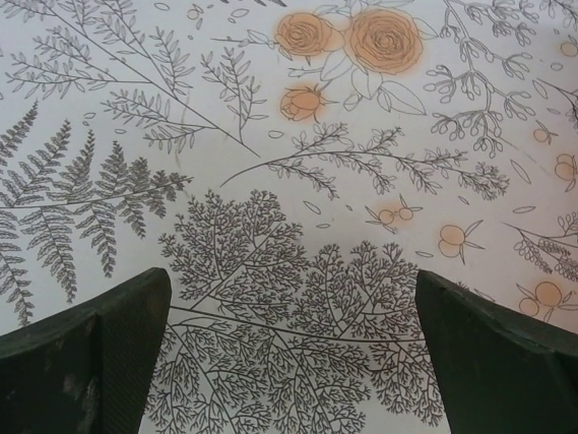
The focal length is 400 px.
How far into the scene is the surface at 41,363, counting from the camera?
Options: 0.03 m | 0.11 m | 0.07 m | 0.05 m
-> 0.07 m
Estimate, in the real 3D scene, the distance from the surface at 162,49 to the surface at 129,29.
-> 0.02 m
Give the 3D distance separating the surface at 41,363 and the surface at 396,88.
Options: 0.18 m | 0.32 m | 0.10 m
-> 0.18 m
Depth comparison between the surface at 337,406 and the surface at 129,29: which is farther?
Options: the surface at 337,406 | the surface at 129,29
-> the surface at 129,29
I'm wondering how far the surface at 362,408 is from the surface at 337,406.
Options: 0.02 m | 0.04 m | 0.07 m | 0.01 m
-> 0.01 m
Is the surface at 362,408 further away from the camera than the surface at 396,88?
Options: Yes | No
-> No
